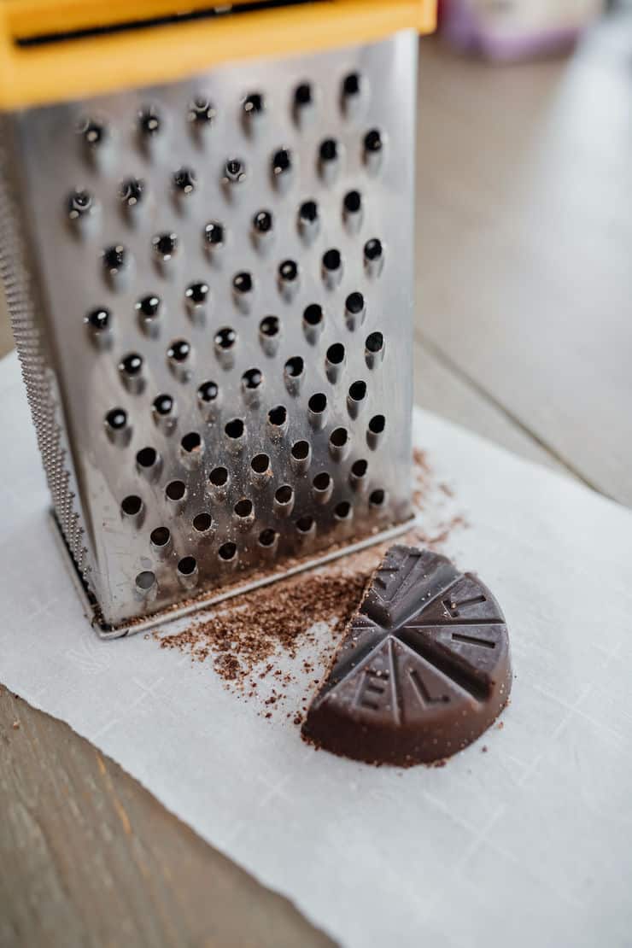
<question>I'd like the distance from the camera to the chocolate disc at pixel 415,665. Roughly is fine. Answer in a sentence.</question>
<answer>The range from the camera to the chocolate disc at pixel 415,665 is 0.39 metres.</answer>
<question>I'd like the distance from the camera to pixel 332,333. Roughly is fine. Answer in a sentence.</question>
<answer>The range from the camera to pixel 332,333 is 0.41 metres.</answer>
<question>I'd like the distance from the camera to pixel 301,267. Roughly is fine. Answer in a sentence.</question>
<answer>The range from the camera to pixel 301,267 is 0.39 metres.</answer>
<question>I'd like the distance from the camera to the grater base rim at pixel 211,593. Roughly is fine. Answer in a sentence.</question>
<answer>The range from the camera to the grater base rim at pixel 211,593 is 0.43 metres.</answer>
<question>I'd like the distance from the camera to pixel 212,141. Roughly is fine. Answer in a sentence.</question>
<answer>The range from the camera to pixel 212,141 is 0.36 metres.</answer>
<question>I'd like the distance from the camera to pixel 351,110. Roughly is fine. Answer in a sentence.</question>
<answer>The range from the camera to pixel 351,110 is 0.38 metres.</answer>
